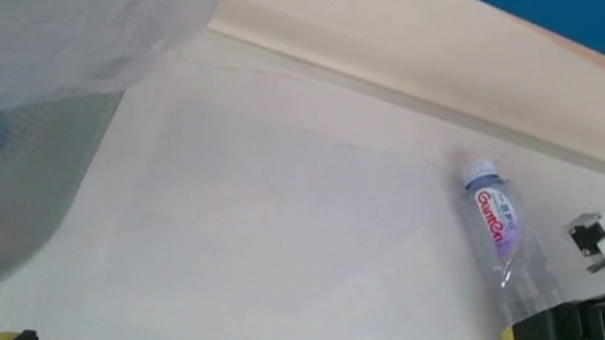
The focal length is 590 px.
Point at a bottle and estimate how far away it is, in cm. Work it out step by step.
Position in the image: (504, 239)
Edge pixels: (476, 251), (531, 226)
Apparent size = √((531 − 476)² + (251 − 226)²) = 60 px
Actual size ≈ 5.5 cm
Depth = focal length × actual size / apparent size = 590 × 5.5 / 60 = 54.1 cm
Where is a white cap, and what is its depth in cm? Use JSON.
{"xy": [485, 166], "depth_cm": 55.1}
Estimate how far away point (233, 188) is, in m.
0.462
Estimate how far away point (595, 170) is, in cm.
72.8
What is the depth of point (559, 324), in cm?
42.6
